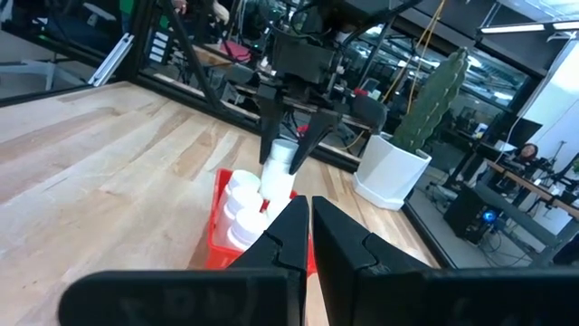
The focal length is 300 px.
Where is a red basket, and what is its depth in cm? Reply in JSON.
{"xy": [223, 254], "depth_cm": 24.1}
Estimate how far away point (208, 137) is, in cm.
60.7
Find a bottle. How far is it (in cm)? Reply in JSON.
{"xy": [278, 180], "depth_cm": 32.3}
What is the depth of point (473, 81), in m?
4.27
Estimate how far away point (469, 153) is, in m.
3.78
